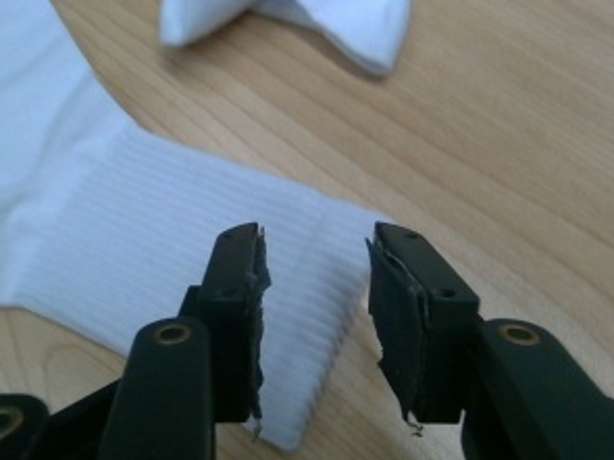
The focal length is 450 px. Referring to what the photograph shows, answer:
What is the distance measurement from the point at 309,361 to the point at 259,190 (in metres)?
0.059

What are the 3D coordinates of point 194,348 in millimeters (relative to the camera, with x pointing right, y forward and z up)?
(-16, 65, -17)

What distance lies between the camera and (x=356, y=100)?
166 mm

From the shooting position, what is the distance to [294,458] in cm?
11.9

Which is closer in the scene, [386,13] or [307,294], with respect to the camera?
[307,294]

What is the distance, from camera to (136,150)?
0.162 m

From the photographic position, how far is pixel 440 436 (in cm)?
12.0

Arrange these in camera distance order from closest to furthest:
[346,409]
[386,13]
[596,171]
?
[346,409], [596,171], [386,13]

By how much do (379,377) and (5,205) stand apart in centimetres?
13.9

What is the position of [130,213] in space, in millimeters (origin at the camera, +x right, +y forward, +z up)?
(-61, 151, 6)

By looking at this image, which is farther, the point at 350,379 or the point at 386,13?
the point at 386,13

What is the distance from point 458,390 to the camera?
77 millimetres

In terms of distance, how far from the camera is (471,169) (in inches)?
5.97

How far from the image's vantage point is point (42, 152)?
162mm

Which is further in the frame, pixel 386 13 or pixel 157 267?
pixel 386 13

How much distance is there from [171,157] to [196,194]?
1.9cm

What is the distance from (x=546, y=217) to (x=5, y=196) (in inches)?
7.15

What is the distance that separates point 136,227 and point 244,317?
9.1 cm

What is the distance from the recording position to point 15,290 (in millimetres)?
142

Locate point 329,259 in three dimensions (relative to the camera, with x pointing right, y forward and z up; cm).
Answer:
(0.7, 14.2, -0.9)

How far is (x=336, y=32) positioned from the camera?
168 mm

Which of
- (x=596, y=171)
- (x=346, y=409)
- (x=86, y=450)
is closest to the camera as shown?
(x=86, y=450)

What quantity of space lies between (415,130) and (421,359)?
10.2 centimetres
